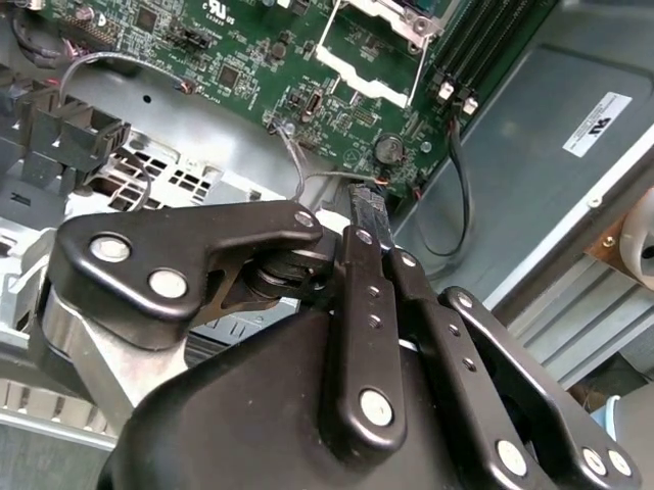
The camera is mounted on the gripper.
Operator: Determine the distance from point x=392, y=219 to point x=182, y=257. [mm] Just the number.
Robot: 278
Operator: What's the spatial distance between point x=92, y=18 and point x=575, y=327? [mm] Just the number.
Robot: 507
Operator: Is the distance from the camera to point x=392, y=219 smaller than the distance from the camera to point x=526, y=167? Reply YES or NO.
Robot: NO
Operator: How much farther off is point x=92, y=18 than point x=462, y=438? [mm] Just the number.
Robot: 181
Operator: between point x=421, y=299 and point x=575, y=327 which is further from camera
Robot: point x=575, y=327
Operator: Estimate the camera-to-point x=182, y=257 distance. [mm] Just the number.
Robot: 79
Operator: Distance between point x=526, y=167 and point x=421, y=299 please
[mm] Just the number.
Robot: 145
